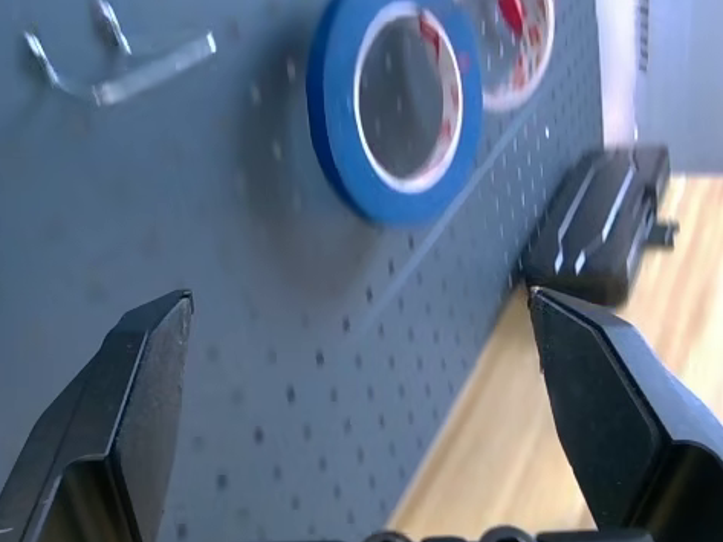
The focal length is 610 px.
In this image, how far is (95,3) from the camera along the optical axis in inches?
6.93

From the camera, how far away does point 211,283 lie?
0.705 feet

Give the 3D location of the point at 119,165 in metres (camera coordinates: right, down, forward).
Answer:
(-0.076, -0.033, 0.186)

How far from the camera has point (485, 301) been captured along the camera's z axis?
449 millimetres

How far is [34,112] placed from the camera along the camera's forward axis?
0.533ft

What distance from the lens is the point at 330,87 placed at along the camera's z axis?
0.246 m

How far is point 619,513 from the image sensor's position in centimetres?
9.1

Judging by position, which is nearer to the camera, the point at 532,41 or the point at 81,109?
the point at 81,109

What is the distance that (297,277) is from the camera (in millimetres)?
255

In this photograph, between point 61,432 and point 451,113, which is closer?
point 61,432

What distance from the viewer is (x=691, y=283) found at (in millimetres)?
478

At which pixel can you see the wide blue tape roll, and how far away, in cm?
(330, 93), 24.6 cm

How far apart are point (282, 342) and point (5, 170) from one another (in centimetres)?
12.7

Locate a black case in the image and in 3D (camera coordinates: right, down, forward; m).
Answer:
(606, 222), at (0.204, -0.040, 0.505)

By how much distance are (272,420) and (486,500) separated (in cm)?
17.3

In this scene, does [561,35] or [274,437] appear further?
[561,35]

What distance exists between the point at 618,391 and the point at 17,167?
0.156 m

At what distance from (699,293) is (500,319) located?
0.154 meters

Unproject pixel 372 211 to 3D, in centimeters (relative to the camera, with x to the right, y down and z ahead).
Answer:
(0.4, -2.5, 25.8)
